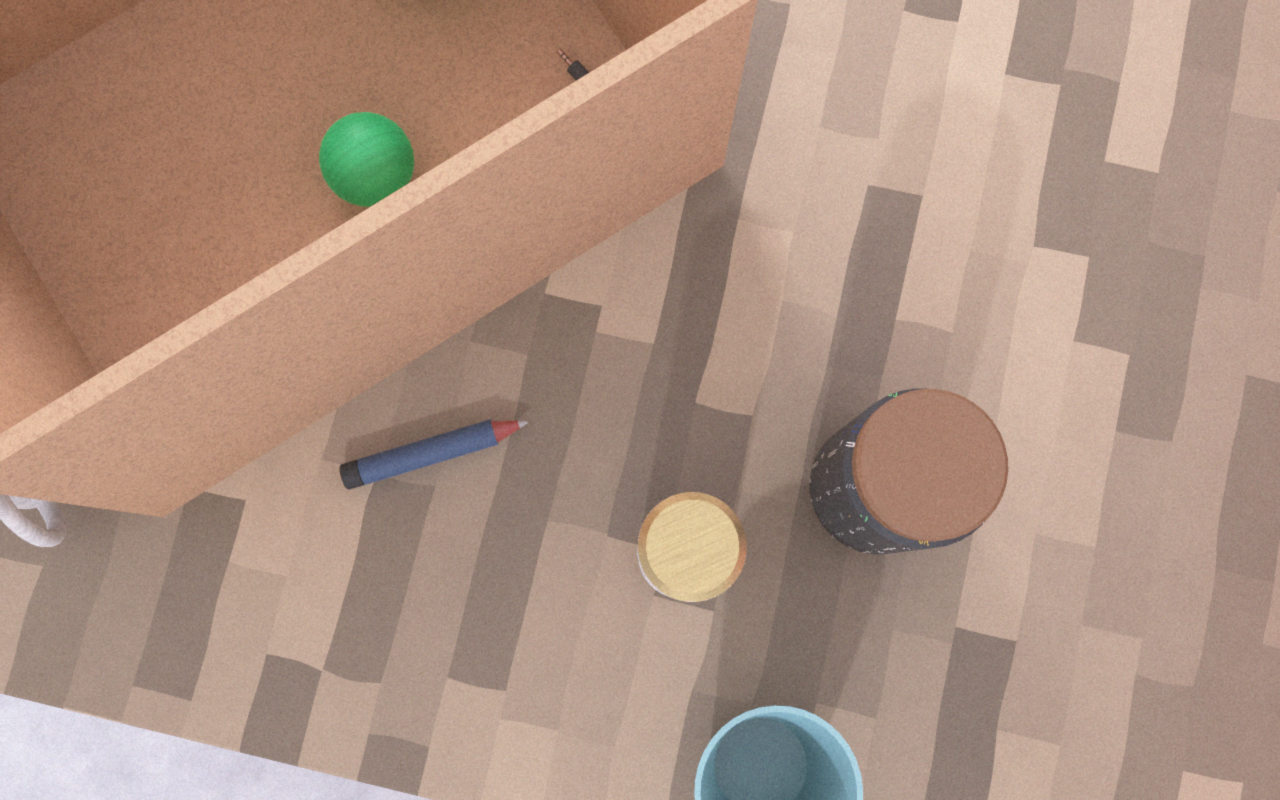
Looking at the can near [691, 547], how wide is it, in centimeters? Probably around 5cm.
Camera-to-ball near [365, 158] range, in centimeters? Roughly 69cm from the viewpoint.
